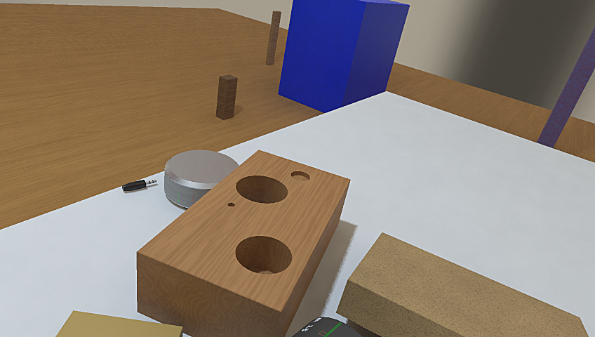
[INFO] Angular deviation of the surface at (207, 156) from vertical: 90°
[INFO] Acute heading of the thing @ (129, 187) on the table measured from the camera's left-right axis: 42°
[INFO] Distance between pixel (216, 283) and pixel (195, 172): 19.0 cm
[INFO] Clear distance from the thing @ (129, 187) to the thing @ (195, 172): 1.0 cm
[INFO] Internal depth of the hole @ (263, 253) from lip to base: 3.4 cm
